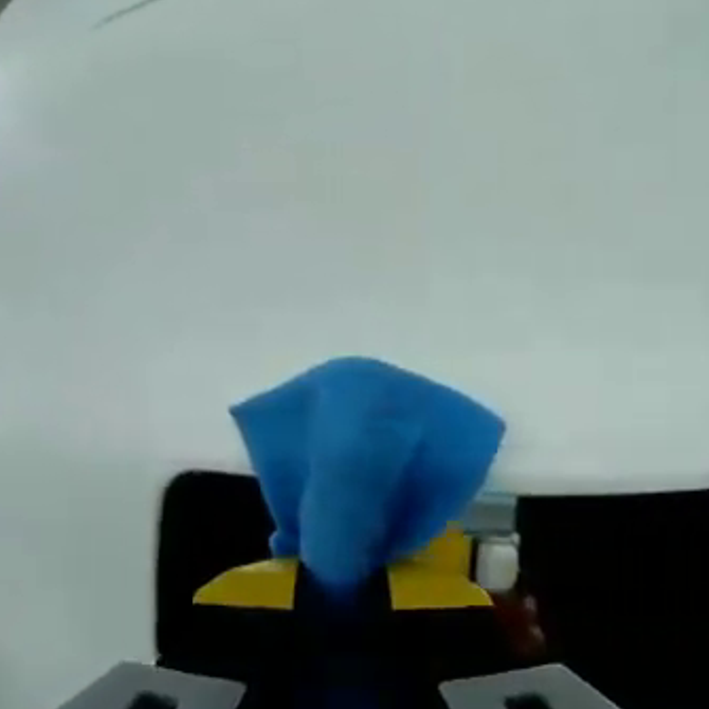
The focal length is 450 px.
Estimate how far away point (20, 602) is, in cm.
16.6
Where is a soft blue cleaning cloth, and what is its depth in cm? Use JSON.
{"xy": [367, 451], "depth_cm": 10.1}
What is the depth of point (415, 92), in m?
0.17
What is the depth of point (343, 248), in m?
0.16
